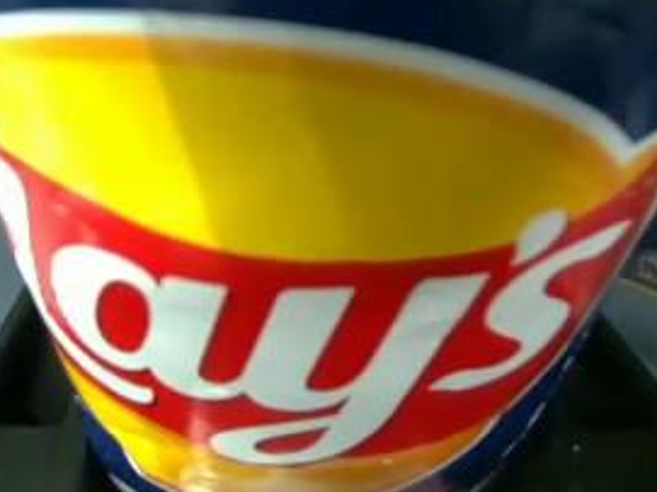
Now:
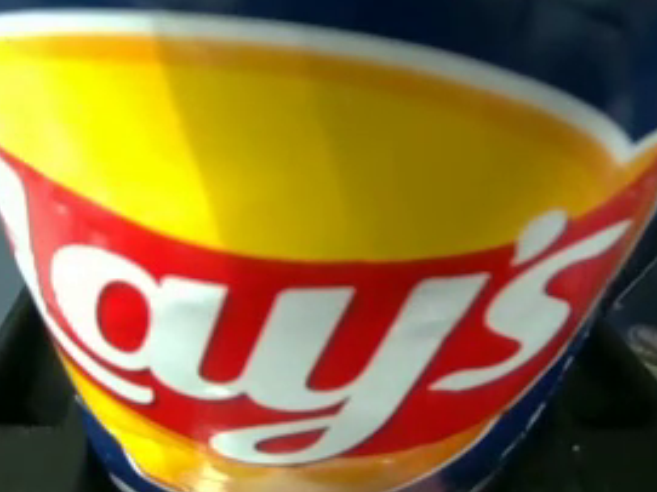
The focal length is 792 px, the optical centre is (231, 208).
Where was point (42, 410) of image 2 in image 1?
on the gripper
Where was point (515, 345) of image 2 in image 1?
on the gripper
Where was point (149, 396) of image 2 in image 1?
on the gripper
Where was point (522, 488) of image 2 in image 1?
on the gripper
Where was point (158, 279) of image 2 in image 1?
on the gripper
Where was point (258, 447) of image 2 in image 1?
on the gripper
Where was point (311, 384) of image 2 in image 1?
on the gripper
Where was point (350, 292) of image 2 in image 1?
on the gripper
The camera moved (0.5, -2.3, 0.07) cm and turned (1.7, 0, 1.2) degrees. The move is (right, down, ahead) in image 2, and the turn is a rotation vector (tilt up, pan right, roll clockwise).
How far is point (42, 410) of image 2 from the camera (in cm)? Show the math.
Same point in image 1: it moves with the camera, so can't triangulate
Estimated depth ≈ 8.5 cm
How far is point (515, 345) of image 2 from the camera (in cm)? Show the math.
Same point in image 1: it moves with the camera, so can't triangulate
Estimated depth ≈ 6.0 cm
